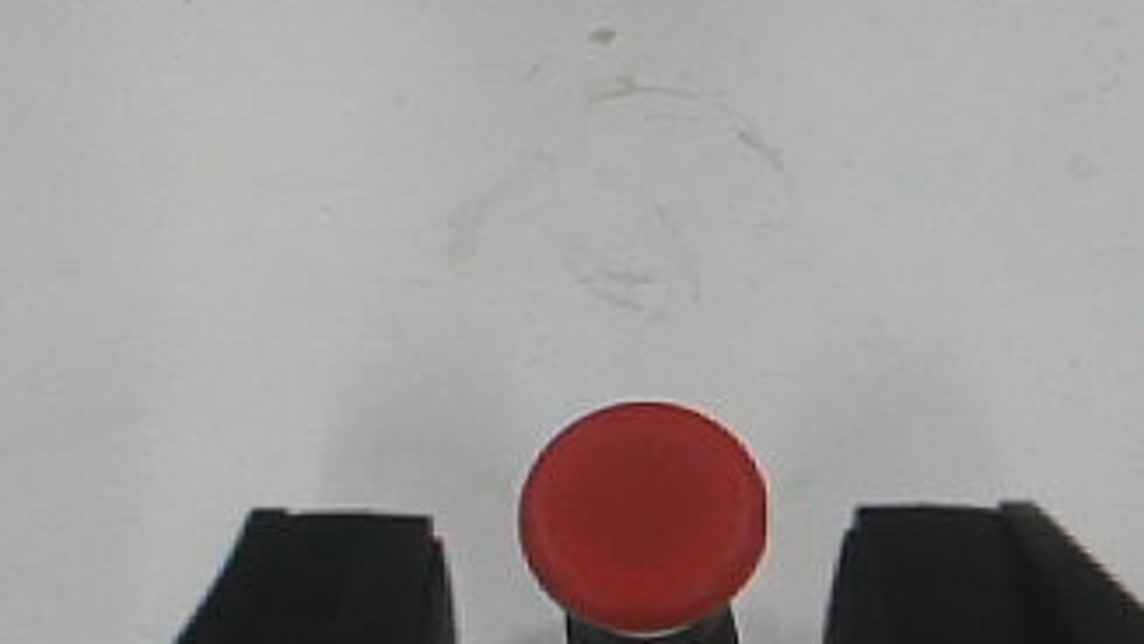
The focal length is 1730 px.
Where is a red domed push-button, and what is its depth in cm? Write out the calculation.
Position in the image: (638, 505)
Opposite edges: (523, 518), (764, 518)
Apparent span = 764 - 523 = 241 px
Actual span ≈ 3.7 cm
Depth = focal length * actual span / apparent span = 1730 * 3.7 / 241 = 26.6 cm
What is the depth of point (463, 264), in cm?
38.9
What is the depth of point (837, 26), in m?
0.432
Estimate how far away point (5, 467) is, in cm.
35.9
